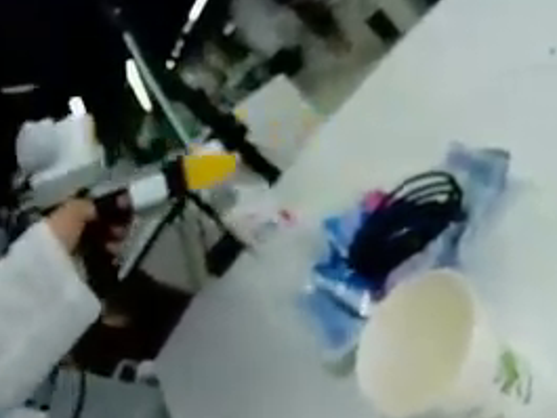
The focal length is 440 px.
Check whether the distance from the camera to the spot at <272, 87> exceeds 200 in.
a: Yes
b: No
b: No
Checking: how far is the spot at <448, 85> from my camera right now?
a: 22 in
b: 166 in
c: 43 in
d: 84 in
a: 22 in
If I'm looking through this camera, how far away is the spot at <284, 3>?
a: 186 in
b: 122 in
c: 281 in
d: 427 in
a: 186 in
Which of these two is further from the camera: the spot at <526, 288>, the spot at <108, 265>?
a: the spot at <526, 288>
b: the spot at <108, 265>
b: the spot at <108, 265>
Estimate the real-world distance between the spot at <284, 3> and the spot at <164, 198>.
a: 1693 in
b: 194 in
c: 399 in
d: 822 in
b: 194 in
In three-dimensional space, how far apart are the spot at <108, 265> and the spot at <272, 87>?
a: 139 in
b: 76 in
b: 76 in
